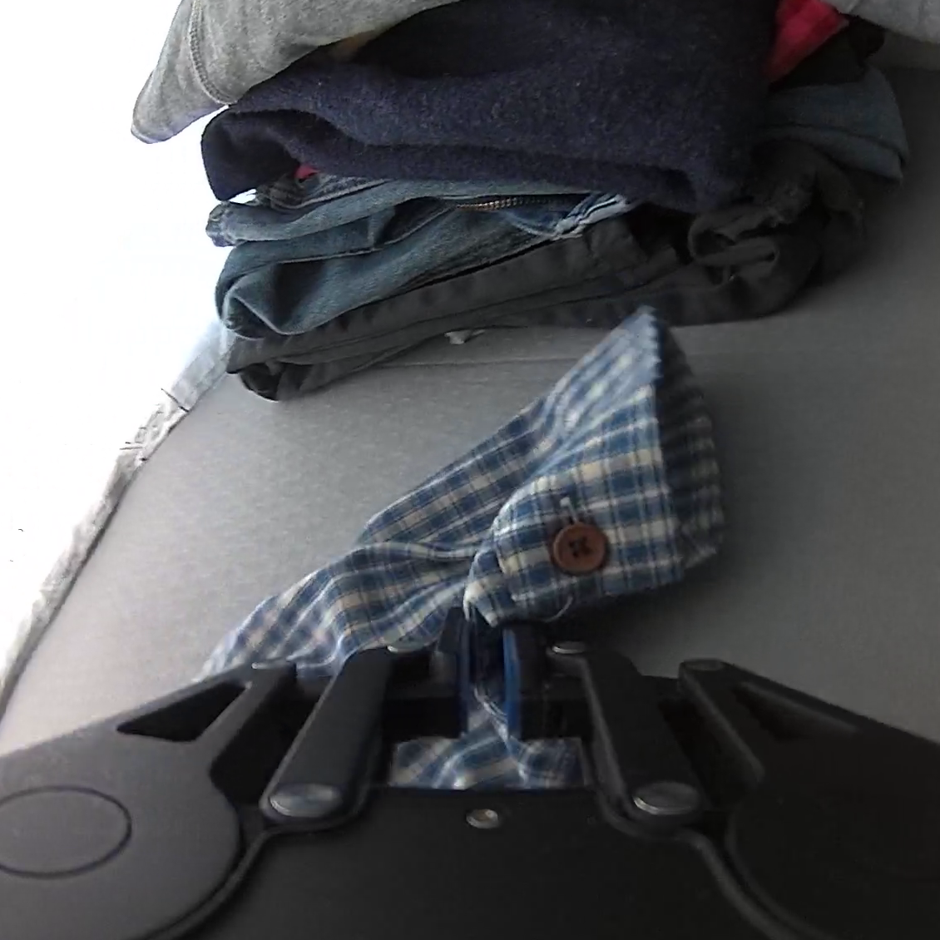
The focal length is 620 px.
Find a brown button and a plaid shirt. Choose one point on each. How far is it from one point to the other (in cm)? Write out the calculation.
Brown button: at (578, 546), depth: about 13.7 cm
Plaid shirt: at (611, 473), depth: about 13.4 cm
Gap in the image plane: about 1.7 cm
Depth gap = 13.7 - 13.4 = 0.3 cm
Total distance = sqrt(gap in the image plane^2 + depth gap^2) = sqrt(1.7^2 + 0.3^2) = 1.7 cm
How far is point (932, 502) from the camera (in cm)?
13.2
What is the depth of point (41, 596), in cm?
38.7
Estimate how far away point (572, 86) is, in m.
0.16
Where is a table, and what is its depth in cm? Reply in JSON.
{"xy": [894, 473], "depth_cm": 14.3}
